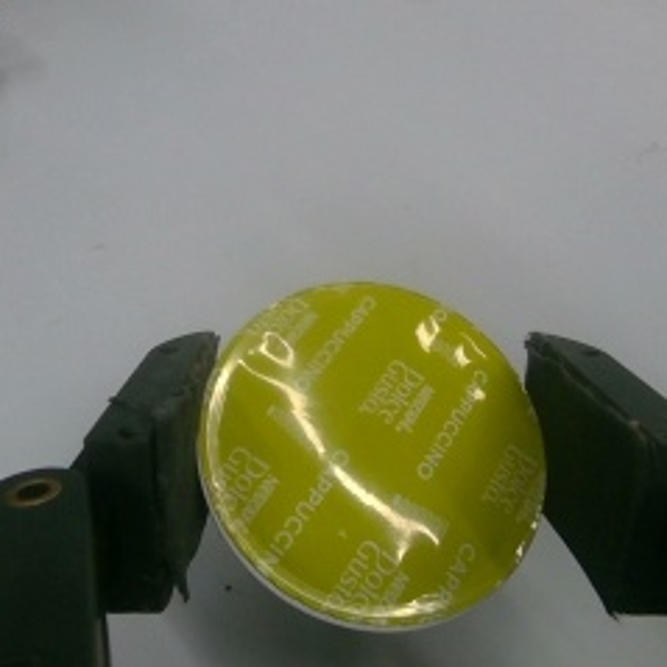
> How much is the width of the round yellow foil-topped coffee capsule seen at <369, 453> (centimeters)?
4.9 cm
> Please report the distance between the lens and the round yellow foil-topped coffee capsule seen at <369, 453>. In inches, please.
3.3 in
